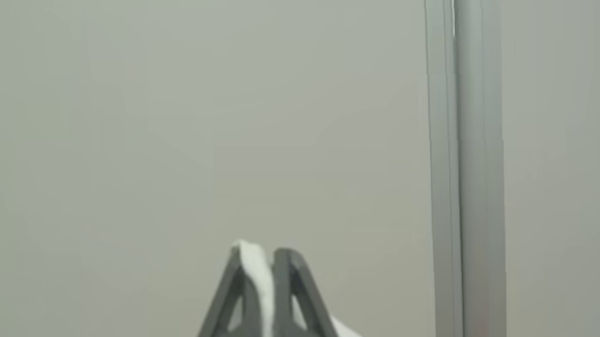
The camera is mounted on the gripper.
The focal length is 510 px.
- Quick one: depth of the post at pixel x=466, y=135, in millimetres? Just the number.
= 484
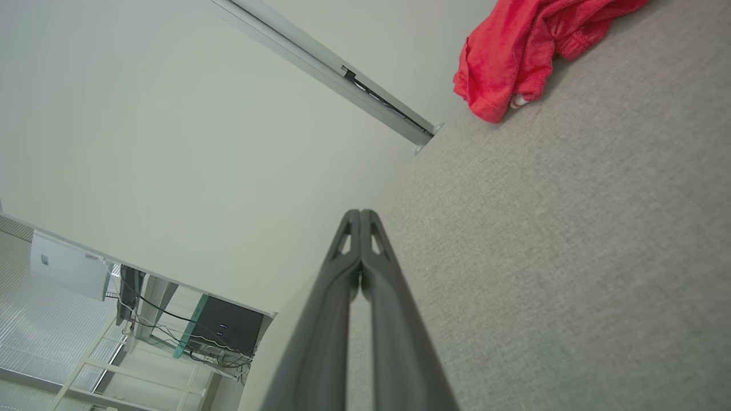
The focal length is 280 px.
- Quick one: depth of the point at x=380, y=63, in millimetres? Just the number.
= 604
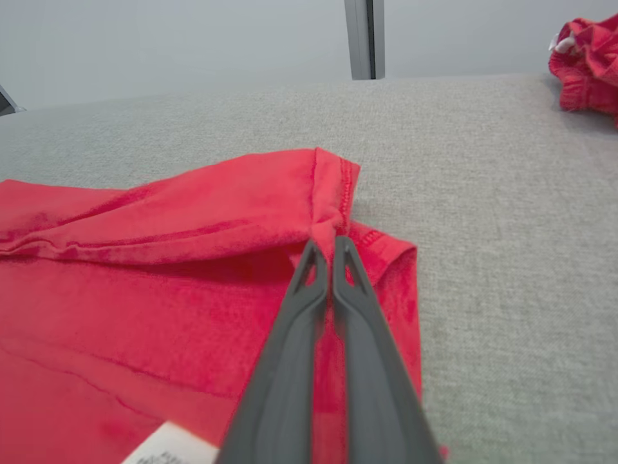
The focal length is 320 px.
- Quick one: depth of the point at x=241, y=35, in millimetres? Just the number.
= 602
